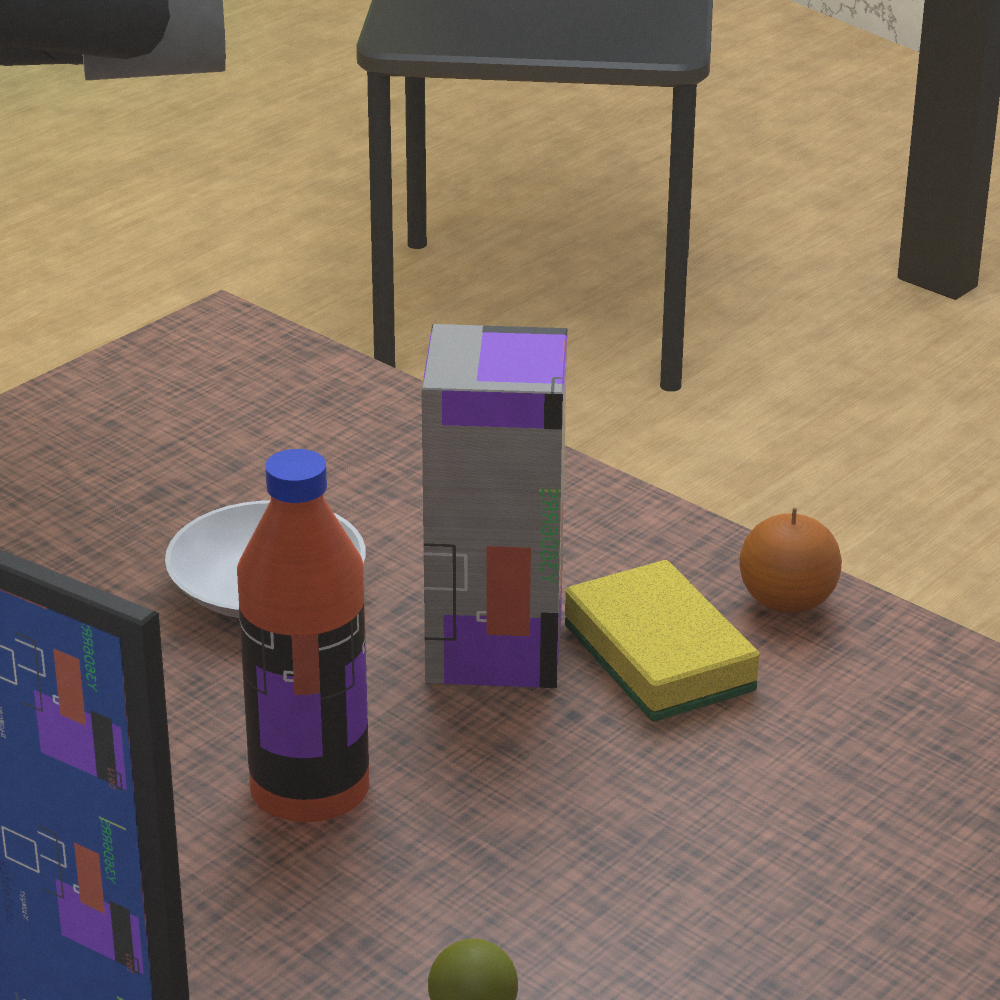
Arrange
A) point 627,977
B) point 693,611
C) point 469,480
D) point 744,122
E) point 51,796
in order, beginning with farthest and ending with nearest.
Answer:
point 744,122 → point 693,611 → point 469,480 → point 627,977 → point 51,796

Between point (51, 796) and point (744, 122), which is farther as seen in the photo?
point (744, 122)

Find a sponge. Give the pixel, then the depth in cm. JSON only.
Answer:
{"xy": [661, 640], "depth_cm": 144.8}

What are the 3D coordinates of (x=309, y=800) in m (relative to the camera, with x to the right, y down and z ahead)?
(-0.099, 0.157, 1.346)

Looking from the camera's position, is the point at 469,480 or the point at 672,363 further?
the point at 672,363

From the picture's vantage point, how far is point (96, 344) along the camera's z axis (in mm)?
3496

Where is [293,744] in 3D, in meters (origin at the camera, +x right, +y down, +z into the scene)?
(-0.106, 0.126, 1.327)

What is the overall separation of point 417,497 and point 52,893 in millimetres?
781

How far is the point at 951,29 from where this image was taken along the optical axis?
343.3 centimetres

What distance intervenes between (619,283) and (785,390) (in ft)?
1.201

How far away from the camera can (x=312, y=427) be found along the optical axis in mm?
1696

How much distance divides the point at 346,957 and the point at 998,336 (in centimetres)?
242.6

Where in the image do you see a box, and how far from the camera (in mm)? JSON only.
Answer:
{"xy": [493, 504], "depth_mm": 1390}

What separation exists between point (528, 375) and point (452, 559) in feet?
0.379

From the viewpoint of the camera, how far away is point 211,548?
5.096 feet

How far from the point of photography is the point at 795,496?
125.12 inches

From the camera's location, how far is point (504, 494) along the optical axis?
138.7 cm

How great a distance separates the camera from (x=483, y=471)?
4.526 feet

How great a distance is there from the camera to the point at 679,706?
1.431m
